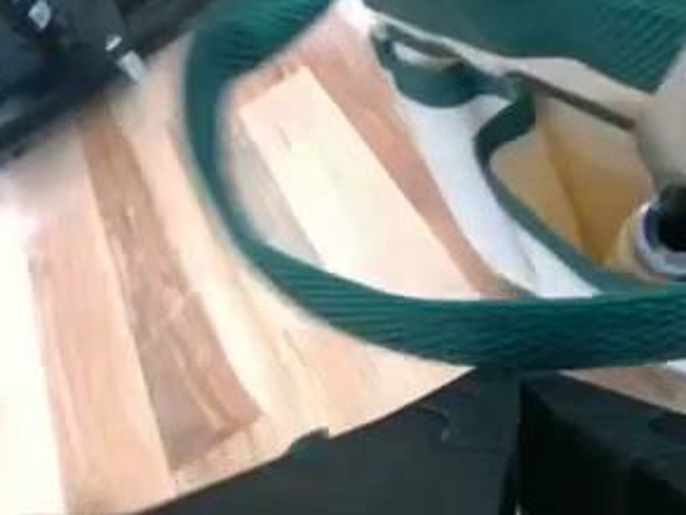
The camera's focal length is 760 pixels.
Pixel (132,332) is how far from the camera (mm)? Roughly is fine. Tell me briefly.
Pixel (132,332) sits 346 mm from the camera.
Any idea how far pixel (132,332) is from pixel (170,88) (mm)? Roughly is fine. Tell me briefly.
The Euclidean distance from pixel (132,332) to pixel (170,88) measures 173 mm.
Pixel (8,464) or pixel (170,88): which one is farther away from the camera? Tell me briefly.
Of the pair pixel (8,464) and pixel (170,88), the one farther out is pixel (170,88).
What distance is pixel (59,360) from the camera at (mm)? Roughly is fine. Tell me briefly.
Pixel (59,360) sits 356 mm from the camera.
quick check: pixel (41,257) or pixel (626,450) closer to cam? Tell me briefly.
Between pixel (41,257) and pixel (626,450), the lens is nearest to pixel (626,450).
